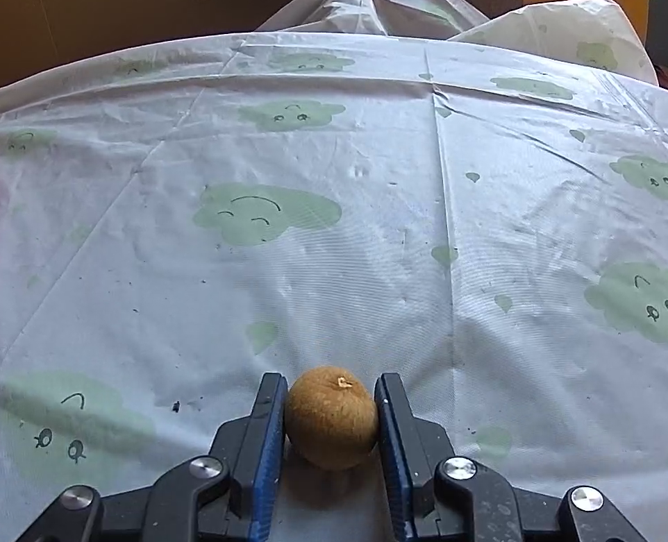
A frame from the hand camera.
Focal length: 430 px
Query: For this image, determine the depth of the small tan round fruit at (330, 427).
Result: It's about 10.2 centimetres away.
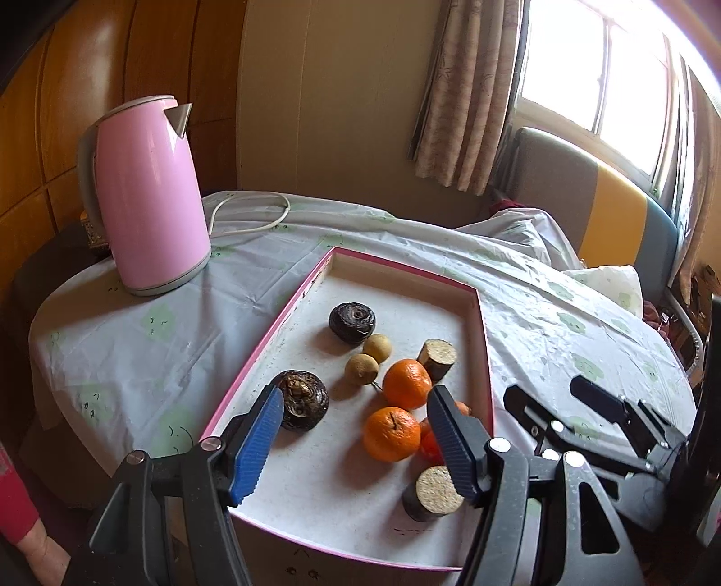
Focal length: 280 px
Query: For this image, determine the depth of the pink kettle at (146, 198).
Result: It's about 21.9 centimetres away.
